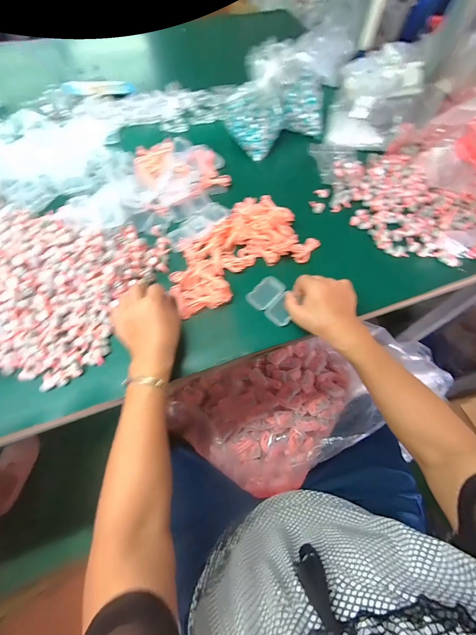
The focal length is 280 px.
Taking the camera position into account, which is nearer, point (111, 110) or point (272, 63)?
point (272, 63)

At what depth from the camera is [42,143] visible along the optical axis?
62.2 centimetres

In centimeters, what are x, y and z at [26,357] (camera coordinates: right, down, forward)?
(-29.9, 5.6, 38.8)

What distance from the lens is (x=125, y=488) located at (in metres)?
0.278

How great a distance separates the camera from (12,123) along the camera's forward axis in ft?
2.044

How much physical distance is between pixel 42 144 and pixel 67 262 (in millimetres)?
424

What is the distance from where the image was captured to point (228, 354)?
1.332 feet

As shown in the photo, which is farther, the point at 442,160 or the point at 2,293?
the point at 442,160

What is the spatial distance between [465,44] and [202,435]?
3.556 ft

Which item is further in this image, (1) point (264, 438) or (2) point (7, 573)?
(2) point (7, 573)

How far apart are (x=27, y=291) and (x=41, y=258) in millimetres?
53

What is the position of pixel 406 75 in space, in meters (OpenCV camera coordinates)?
(0.402, -0.579, 0.658)

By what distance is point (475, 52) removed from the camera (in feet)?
2.005

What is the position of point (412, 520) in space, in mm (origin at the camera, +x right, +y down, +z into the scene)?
(285, 332, 450)

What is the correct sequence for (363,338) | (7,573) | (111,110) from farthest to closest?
(7,573) → (111,110) → (363,338)

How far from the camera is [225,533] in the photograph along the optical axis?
418 mm

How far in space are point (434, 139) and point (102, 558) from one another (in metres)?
0.770

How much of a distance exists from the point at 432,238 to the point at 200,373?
604mm

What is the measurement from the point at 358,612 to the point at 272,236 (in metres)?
0.456

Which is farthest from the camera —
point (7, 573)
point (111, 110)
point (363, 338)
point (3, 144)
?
point (7, 573)

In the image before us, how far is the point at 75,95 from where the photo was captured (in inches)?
26.34

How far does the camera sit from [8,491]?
35.67 inches

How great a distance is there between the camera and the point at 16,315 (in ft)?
1.282
